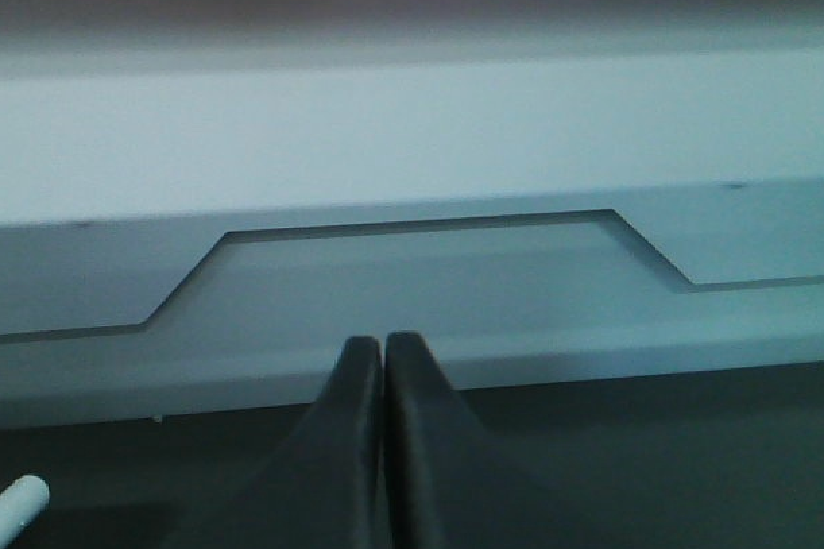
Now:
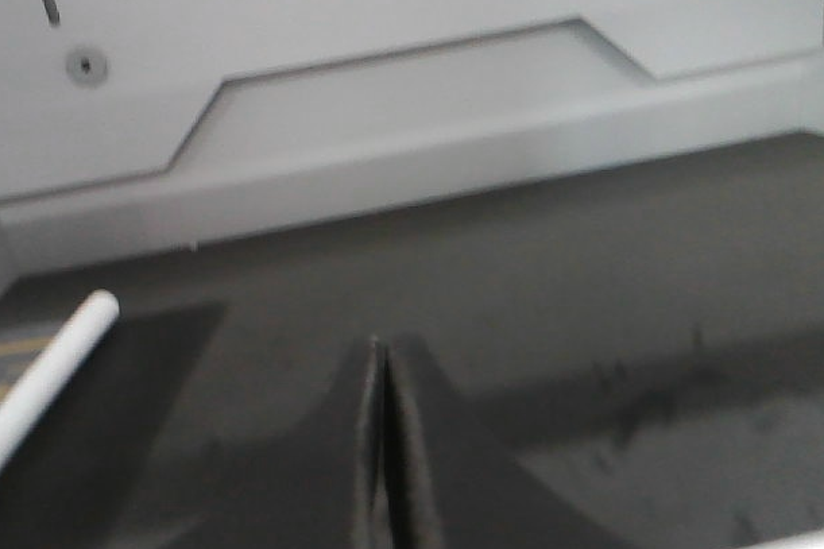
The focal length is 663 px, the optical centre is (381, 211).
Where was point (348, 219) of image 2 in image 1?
hidden
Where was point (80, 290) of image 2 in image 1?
[14, 460]
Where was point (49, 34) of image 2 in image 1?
hidden
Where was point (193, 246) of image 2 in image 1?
[158, 418]
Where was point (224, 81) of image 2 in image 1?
[226, 232]
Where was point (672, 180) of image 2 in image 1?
[714, 402]
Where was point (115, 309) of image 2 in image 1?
[43, 498]
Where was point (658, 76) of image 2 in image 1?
[694, 283]
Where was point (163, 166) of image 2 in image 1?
[142, 321]
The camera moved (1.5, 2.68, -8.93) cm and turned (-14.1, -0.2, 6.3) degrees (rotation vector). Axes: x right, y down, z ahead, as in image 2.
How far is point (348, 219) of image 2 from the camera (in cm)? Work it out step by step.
Same point in image 1: hidden, so can't triangulate
Estimated depth ≈ 100.3 cm
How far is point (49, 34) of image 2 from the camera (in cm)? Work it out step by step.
Same point in image 1: hidden, so can't triangulate
Estimated depth ≈ 87.5 cm
